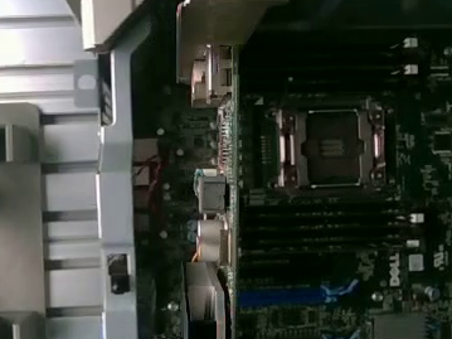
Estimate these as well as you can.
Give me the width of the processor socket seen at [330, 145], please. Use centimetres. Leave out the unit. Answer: 8.3
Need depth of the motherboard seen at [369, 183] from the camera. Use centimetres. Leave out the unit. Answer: 39.2
